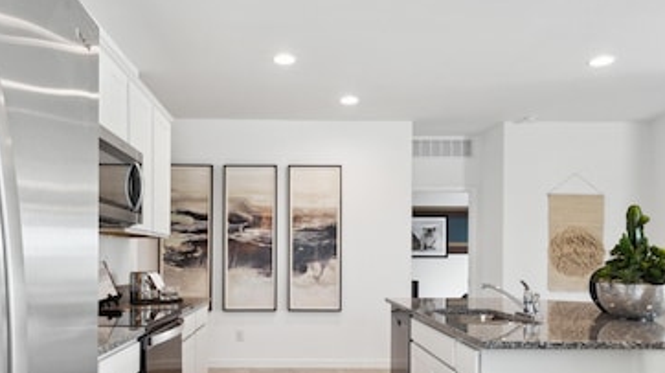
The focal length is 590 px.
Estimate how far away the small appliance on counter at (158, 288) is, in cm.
408.2
